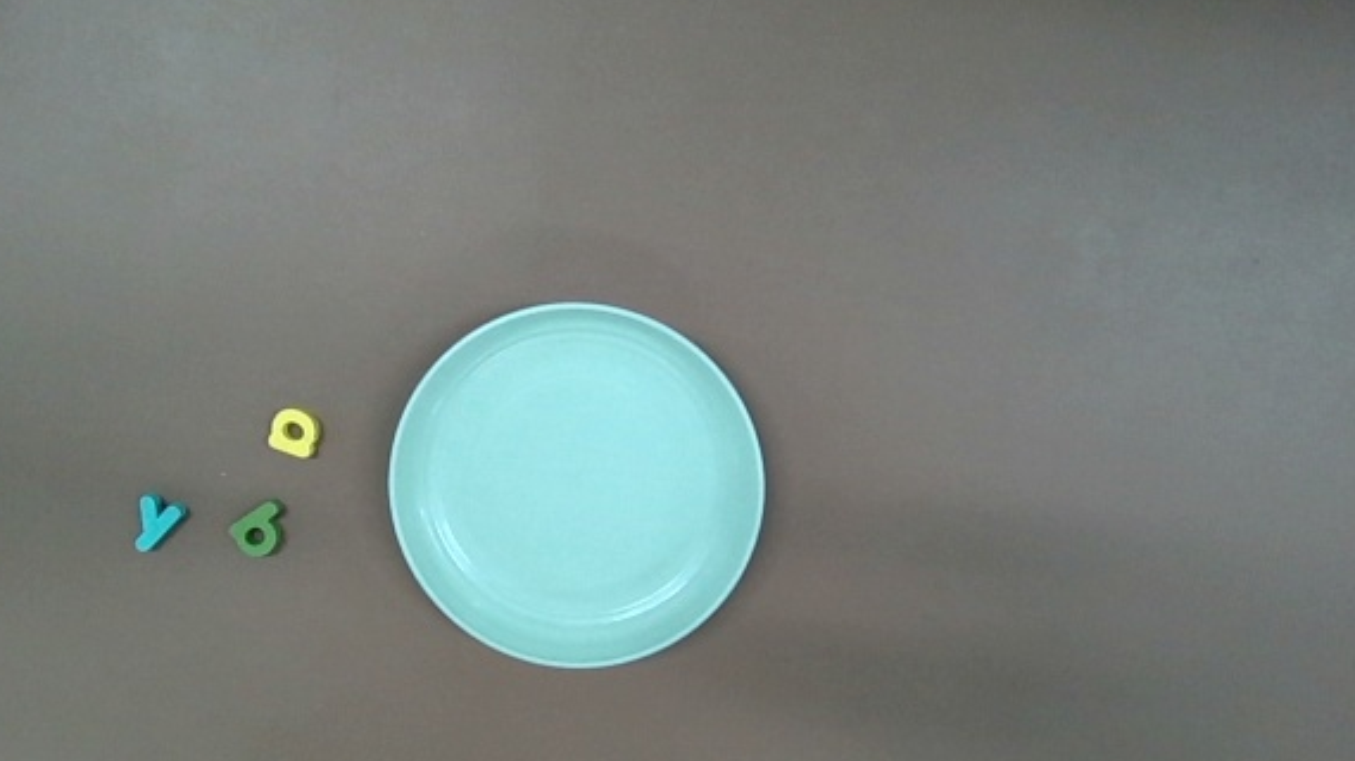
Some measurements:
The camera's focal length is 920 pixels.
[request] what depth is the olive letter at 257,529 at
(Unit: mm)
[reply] Depth: 515 mm.
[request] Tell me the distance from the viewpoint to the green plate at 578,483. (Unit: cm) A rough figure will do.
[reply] The depth is 51 cm.
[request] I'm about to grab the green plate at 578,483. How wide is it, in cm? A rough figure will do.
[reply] The green plate at 578,483: about 20 cm.
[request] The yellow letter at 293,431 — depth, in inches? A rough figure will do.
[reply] Looks like 20 in.
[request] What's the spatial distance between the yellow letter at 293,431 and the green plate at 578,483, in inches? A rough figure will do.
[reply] Straight line: 6 in.
